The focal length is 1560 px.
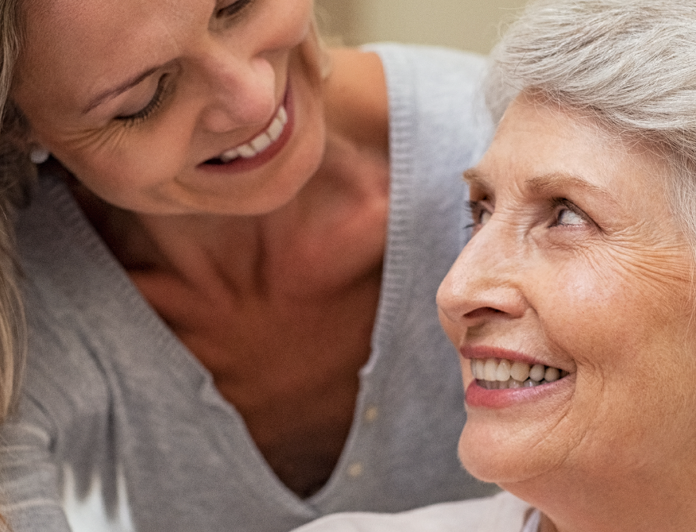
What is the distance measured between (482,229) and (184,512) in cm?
58

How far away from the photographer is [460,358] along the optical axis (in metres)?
1.59

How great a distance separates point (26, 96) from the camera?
149cm

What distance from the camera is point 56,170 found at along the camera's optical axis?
173cm

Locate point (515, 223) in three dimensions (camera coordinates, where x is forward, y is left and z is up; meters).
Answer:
(1.42, -0.15, 0.04)

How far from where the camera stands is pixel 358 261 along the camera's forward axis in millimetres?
1842

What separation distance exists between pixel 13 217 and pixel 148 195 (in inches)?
6.9

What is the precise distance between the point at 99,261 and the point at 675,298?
67 centimetres

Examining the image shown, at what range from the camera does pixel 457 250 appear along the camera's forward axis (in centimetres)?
181

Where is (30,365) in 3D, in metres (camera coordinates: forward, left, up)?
(1.63, 0.33, -0.10)

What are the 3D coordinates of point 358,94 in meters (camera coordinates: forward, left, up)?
(1.86, -0.01, 0.20)

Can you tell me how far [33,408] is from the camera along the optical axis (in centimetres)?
160

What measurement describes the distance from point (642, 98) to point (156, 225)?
63cm

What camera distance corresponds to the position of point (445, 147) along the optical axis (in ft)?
5.89

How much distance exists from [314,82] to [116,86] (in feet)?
0.97

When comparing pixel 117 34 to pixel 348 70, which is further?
pixel 348 70

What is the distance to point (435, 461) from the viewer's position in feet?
6.19

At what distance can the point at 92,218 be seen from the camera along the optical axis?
179 cm

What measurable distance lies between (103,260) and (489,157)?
0.49 metres

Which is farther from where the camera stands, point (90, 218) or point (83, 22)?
point (90, 218)

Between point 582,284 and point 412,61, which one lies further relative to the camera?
point 412,61
